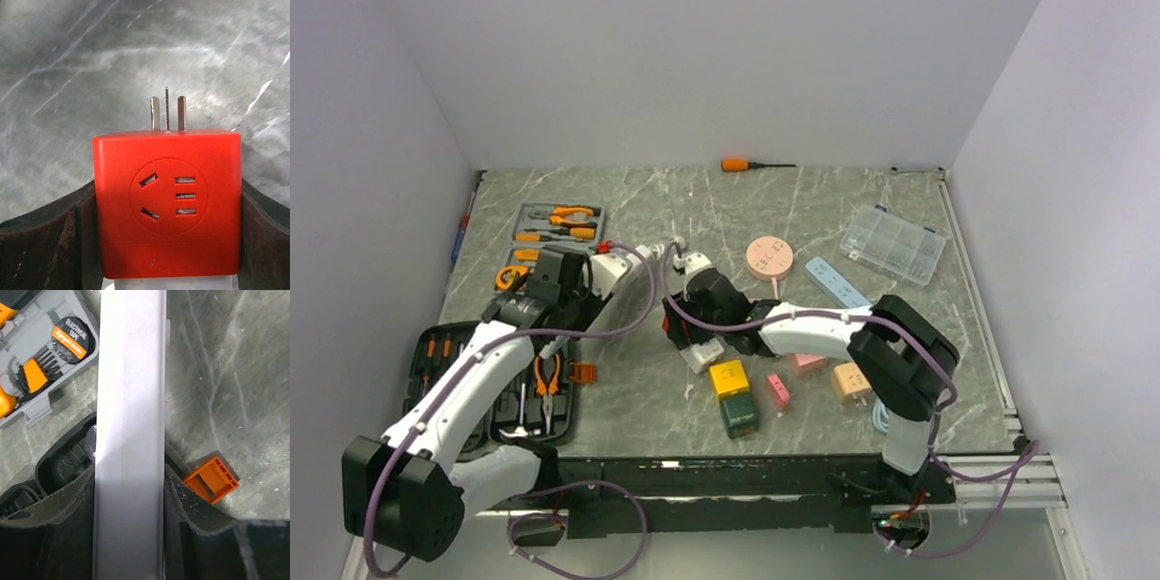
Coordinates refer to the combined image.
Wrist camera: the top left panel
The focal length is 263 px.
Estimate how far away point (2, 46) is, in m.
0.224
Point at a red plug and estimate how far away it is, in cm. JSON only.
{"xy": [167, 205], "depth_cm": 10.2}
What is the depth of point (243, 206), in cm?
10.5
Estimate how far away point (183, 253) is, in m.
0.103
